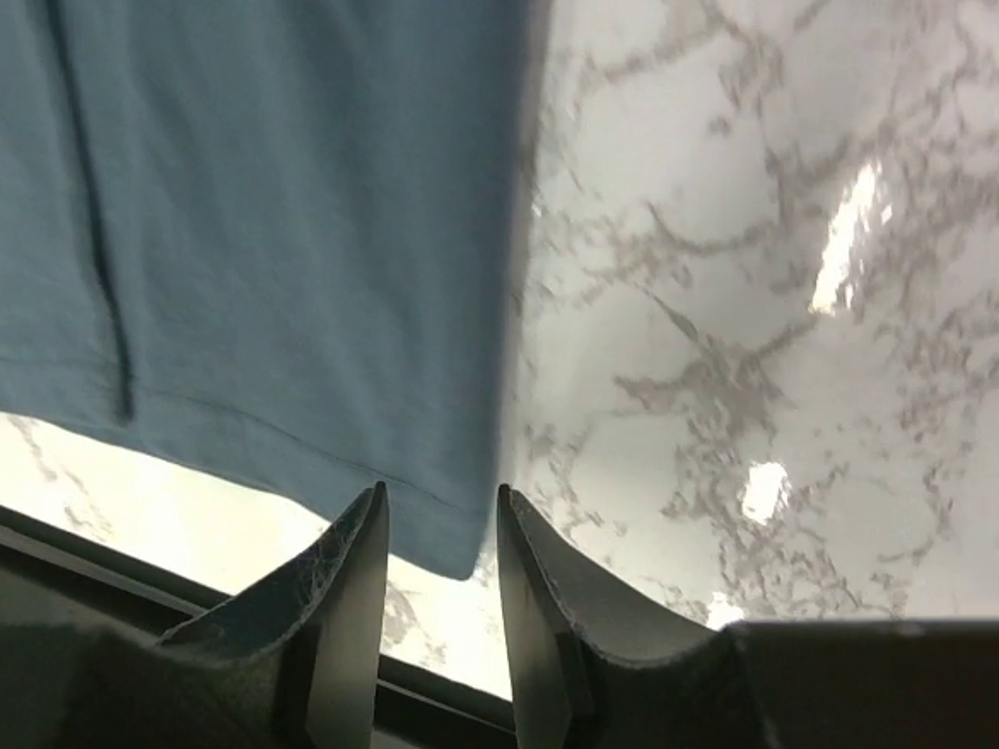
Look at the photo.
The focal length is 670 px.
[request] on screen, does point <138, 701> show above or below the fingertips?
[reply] below
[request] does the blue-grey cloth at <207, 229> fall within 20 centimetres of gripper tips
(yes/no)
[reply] yes
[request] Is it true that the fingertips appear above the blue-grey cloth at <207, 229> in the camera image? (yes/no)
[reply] no
